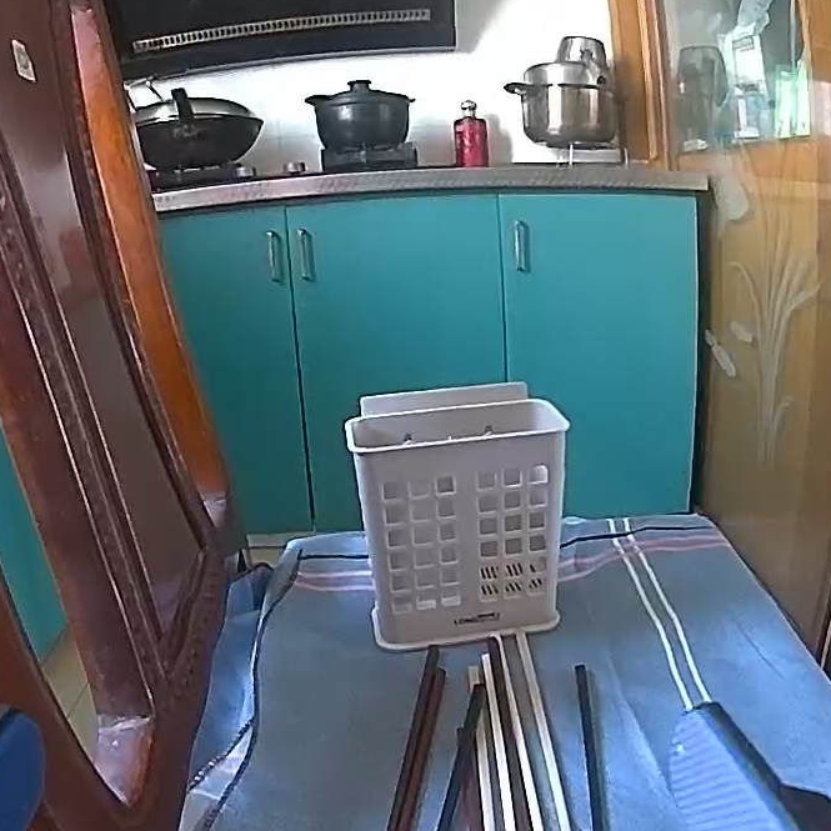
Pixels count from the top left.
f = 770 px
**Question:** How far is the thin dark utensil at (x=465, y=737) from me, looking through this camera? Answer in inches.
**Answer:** 17.6

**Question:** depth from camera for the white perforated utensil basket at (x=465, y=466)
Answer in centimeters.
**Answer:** 49.2

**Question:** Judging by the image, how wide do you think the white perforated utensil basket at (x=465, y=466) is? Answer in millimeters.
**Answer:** 134

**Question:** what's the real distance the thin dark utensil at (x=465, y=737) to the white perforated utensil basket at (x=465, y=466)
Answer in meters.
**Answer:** 0.171

